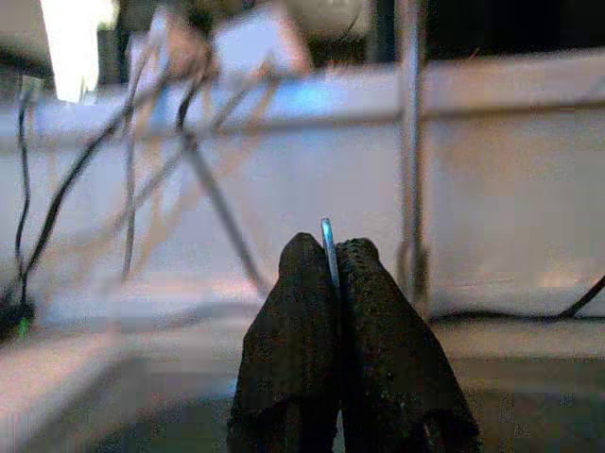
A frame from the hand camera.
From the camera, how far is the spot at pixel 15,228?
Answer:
402 millimetres
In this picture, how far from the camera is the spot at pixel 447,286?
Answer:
369 millimetres
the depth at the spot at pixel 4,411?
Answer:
292 millimetres
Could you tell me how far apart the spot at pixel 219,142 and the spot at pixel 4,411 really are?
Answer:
272 millimetres
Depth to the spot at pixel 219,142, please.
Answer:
346 millimetres
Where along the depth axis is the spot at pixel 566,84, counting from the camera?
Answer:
300 millimetres
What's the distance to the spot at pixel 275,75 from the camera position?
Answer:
314 millimetres
